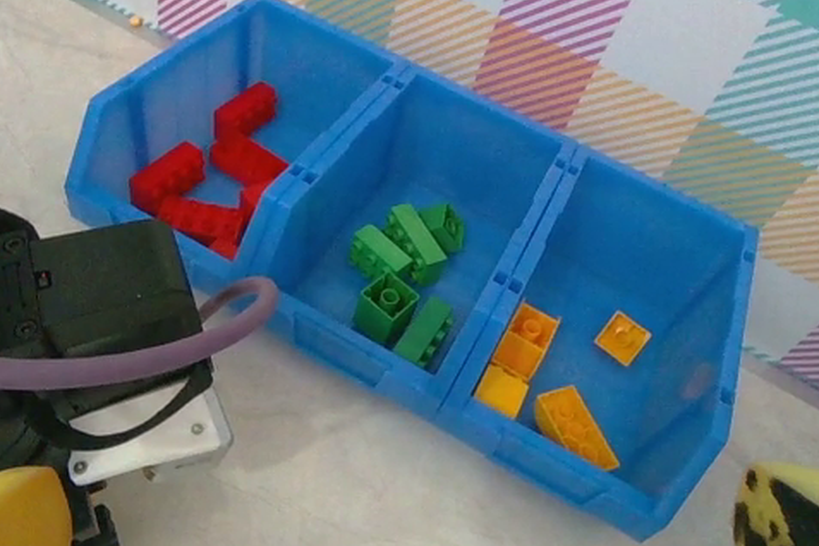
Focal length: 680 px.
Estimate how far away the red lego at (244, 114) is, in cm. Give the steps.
Actual span: about 7.1 cm
Edges: (214, 134), (276, 93)
Apparent span = sqrt((276 - 214)^2 + (134 - 93)^2) = 74 px
Depth = focal length * actual span / apparent span = 680 * 7.1 / 74 = 65.2 cm
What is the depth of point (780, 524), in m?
0.083
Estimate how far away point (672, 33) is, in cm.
48.1
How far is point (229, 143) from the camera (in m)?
0.587
